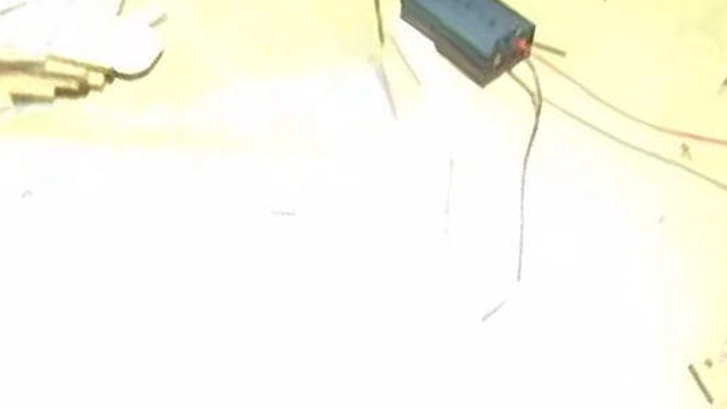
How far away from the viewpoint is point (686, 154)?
0.384m

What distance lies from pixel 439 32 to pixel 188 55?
0.117 m

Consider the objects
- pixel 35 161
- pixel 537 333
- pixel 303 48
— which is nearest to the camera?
pixel 537 333

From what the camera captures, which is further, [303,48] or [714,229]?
[303,48]

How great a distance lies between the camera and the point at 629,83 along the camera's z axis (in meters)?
0.406

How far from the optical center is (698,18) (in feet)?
1.407

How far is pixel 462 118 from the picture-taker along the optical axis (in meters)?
0.393

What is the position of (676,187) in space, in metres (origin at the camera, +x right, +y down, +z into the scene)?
(0.130, -0.007, 0.374)

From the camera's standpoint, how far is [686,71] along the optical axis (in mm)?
410

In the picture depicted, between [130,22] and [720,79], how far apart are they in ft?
0.906

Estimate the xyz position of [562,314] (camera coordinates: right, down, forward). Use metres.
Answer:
(0.076, 0.042, 0.344)

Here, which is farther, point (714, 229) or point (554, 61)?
point (554, 61)

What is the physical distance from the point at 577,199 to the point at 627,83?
0.230 feet

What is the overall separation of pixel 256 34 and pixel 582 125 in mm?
158

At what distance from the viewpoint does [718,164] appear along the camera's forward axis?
380 mm

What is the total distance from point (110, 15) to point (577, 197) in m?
0.237

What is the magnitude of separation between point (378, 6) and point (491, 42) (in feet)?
0.207

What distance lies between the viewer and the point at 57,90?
40.6cm

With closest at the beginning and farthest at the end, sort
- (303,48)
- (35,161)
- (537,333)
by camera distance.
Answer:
1. (537,333)
2. (35,161)
3. (303,48)

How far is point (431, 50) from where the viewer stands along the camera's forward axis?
0.418 m

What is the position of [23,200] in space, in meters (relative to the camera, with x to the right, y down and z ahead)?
(-0.139, -0.002, 0.372)

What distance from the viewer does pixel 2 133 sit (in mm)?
392

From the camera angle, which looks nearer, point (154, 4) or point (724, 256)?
point (724, 256)
